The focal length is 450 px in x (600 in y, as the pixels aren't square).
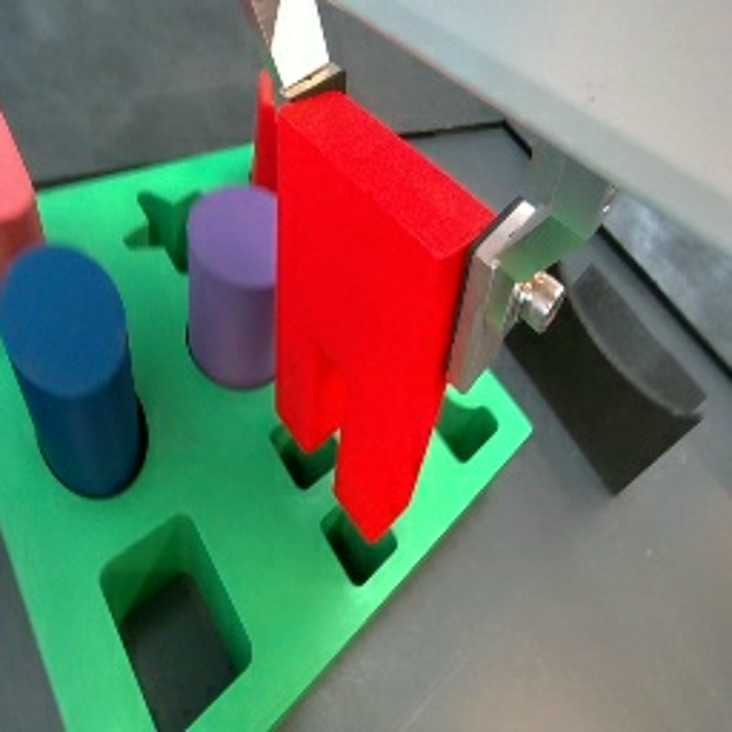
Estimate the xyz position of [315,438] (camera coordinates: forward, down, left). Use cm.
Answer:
(19.0, 2.2, 1.8)

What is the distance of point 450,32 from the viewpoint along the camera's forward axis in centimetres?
7.6

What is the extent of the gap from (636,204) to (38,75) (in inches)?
21.81

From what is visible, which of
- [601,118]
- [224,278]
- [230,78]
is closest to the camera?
[601,118]

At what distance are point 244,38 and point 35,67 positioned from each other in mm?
152

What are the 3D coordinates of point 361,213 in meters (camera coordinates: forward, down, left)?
(0.113, -0.030, -0.001)

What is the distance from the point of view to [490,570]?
0.262m

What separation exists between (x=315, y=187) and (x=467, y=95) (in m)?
0.468

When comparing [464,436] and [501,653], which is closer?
[501,653]

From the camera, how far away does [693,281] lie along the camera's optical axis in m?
0.456

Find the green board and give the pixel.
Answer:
(473, 458)

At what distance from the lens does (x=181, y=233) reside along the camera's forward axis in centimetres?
27.8

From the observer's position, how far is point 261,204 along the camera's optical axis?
20.5 cm

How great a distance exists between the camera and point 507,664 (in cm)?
23.8

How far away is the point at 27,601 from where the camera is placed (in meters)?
0.150

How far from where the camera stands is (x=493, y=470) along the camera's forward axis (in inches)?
9.23

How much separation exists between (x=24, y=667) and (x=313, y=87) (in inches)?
7.95

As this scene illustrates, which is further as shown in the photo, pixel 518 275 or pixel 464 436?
pixel 464 436
